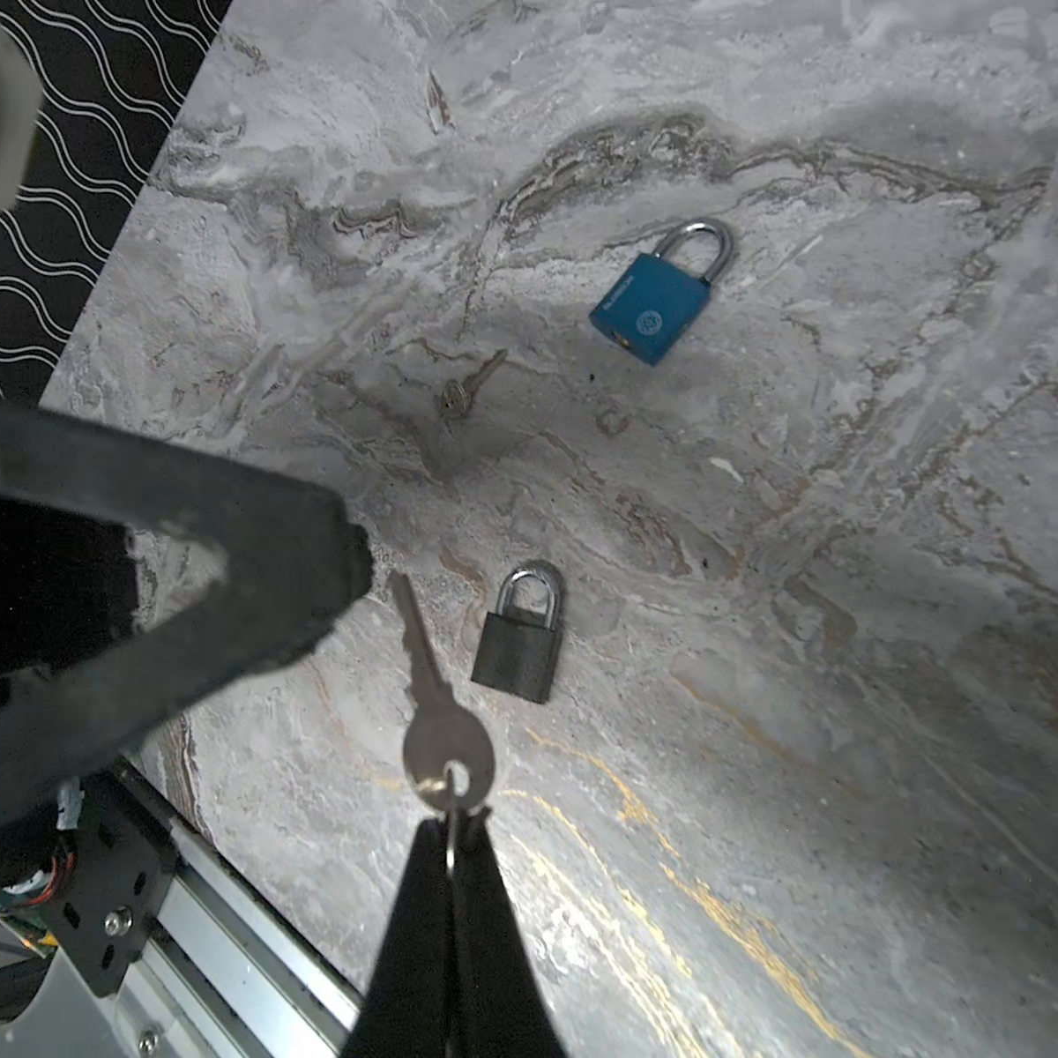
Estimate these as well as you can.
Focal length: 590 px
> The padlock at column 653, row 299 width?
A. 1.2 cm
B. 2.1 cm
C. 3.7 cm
C. 3.7 cm
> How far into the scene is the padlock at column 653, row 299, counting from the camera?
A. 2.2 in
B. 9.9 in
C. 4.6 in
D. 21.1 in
B. 9.9 in
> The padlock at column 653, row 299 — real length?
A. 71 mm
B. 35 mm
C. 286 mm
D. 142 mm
A. 71 mm
